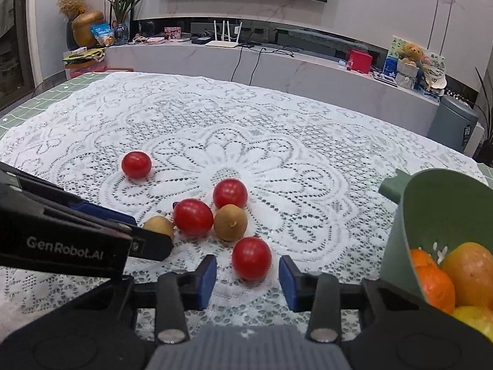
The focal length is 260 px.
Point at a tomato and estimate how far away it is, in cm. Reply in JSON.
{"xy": [251, 256], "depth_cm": 17.1}
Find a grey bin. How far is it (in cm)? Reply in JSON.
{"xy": [453, 124], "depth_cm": 99.2}
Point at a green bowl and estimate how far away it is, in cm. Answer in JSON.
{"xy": [446, 207], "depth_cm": 18.1}
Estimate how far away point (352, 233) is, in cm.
22.1
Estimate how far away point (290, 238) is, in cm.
21.2
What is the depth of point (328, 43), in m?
1.43
